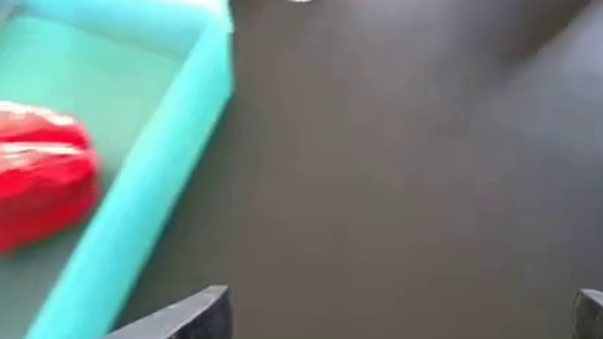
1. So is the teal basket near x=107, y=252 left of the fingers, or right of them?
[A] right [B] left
[B]
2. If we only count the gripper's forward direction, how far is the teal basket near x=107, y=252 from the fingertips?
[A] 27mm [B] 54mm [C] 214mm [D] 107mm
[D]
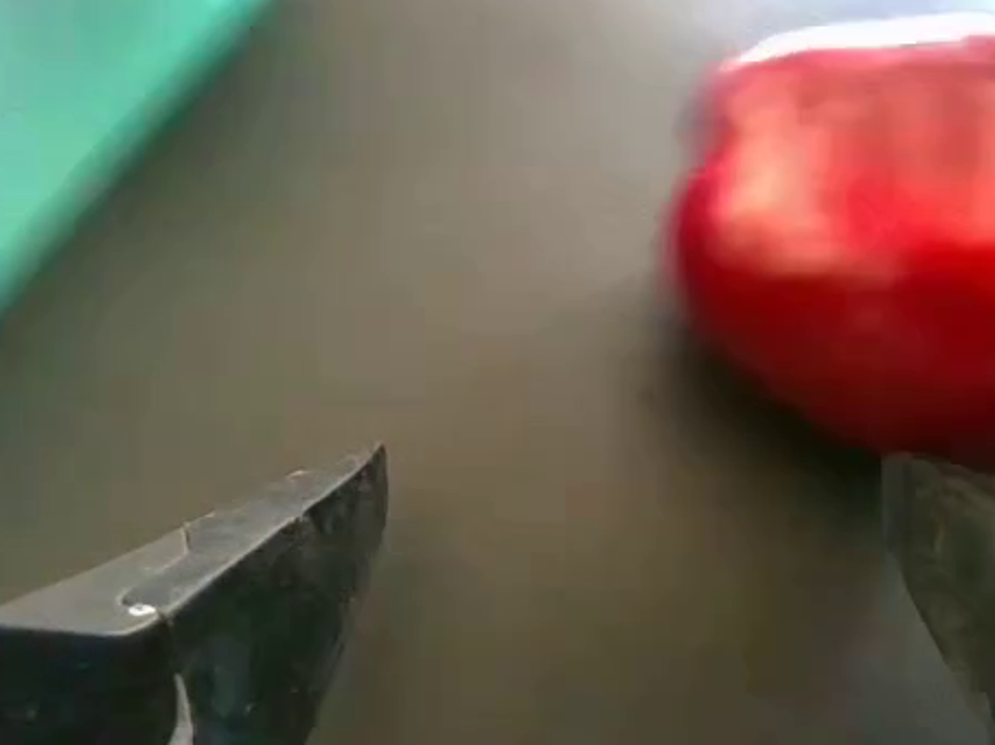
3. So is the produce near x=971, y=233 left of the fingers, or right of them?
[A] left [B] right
[B]
